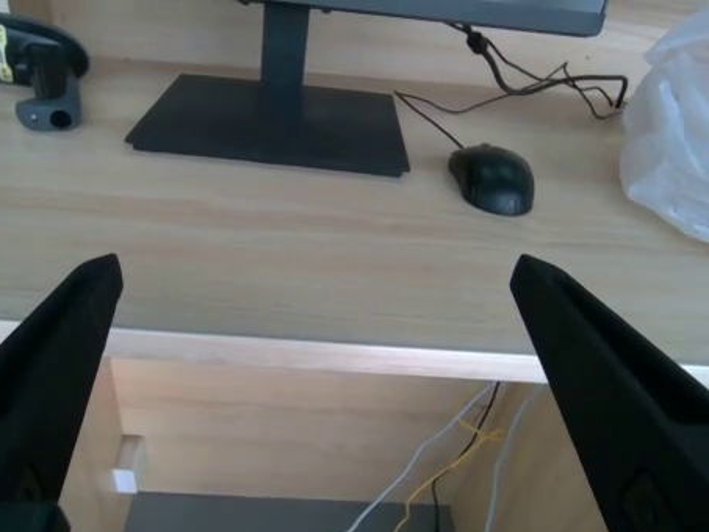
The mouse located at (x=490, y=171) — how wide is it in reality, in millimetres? Probably around 64 mm.
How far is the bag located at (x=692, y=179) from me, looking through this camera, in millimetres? It's roughly 354 mm from the lens.
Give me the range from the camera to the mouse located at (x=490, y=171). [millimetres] It's 379 mm away.
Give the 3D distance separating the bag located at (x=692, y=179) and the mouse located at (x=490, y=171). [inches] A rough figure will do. Estimated: 5 in.
